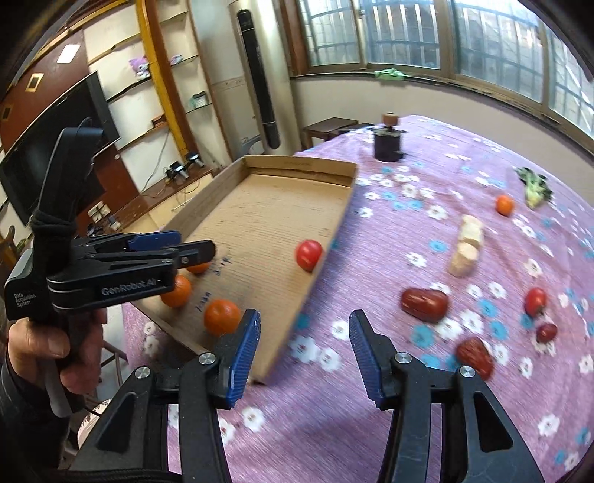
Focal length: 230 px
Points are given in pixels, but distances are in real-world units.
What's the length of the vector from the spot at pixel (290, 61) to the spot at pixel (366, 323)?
Approximately 224.1 centimeters

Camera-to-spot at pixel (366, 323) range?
Approximately 10.3 centimeters

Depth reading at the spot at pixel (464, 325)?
Approximately 16.5 centimeters

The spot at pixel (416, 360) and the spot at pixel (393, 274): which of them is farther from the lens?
The spot at pixel (393, 274)

